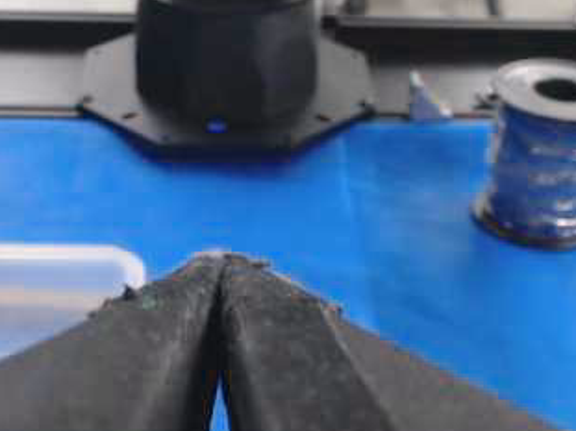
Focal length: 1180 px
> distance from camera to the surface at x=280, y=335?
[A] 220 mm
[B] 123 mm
[B] 123 mm
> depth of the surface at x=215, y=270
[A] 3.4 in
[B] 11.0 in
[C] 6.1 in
[C] 6.1 in
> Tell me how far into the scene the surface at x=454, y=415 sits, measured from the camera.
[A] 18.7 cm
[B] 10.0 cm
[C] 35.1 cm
[B] 10.0 cm
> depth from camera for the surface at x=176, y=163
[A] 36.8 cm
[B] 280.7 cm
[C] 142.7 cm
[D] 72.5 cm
[D] 72.5 cm
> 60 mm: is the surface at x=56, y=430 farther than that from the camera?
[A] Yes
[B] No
[A] Yes
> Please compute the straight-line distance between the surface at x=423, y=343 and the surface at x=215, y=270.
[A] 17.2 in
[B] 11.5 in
[A] 17.2 in
